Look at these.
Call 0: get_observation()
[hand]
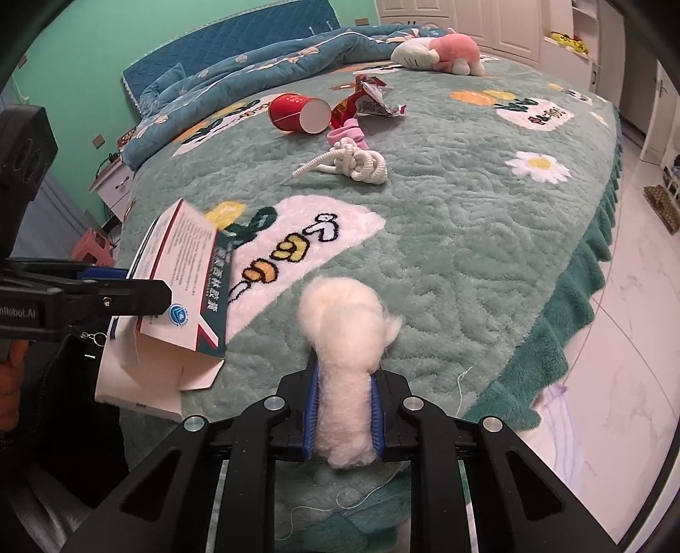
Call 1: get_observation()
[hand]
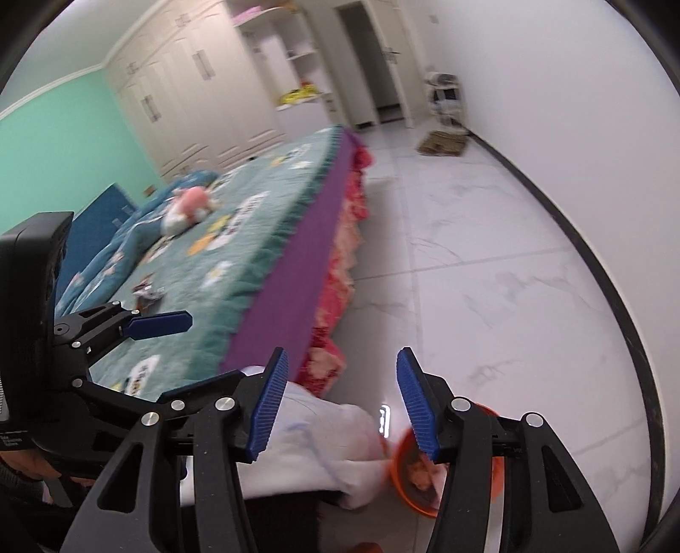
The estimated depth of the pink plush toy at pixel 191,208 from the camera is 0.82 m.
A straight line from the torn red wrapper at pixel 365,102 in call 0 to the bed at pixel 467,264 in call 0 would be 0.27 m long.
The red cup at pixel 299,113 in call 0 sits 0.28 m from the camera.
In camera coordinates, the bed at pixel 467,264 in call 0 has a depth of 0.14 m.
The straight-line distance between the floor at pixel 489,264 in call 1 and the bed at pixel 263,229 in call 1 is 0.87 m.
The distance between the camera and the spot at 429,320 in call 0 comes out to 0.13 m.
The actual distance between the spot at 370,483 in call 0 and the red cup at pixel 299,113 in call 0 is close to 0.37 m.
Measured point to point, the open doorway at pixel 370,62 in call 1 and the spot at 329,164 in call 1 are 4.39 m apart.
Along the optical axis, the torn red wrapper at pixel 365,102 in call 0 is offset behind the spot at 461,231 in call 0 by 0.12 m.
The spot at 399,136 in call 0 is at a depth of 0.27 m.
